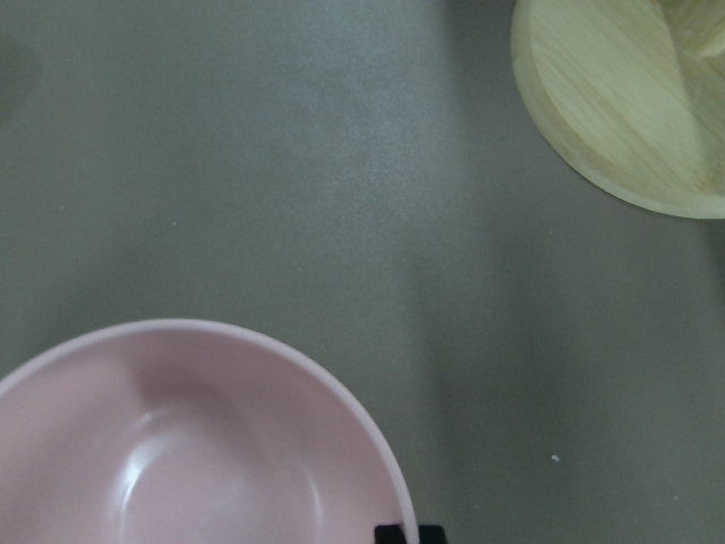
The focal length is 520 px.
What's the range from the camera to point column 427, row 171?
21.8 cm.
How far does the camera sit from point column 137, row 307?
20.7 cm.
What's the depth to point column 110, row 192?
21.7 cm.
How far off is point column 588, row 365 from whoever took this picture?
20.1 cm.
how far apart point column 427, row 171 and point column 90, row 247
14.1 cm.
Find the depth of point column 225, row 66.
22.9 cm.
Estimate depth: point column 90, row 247.
21.2 cm.
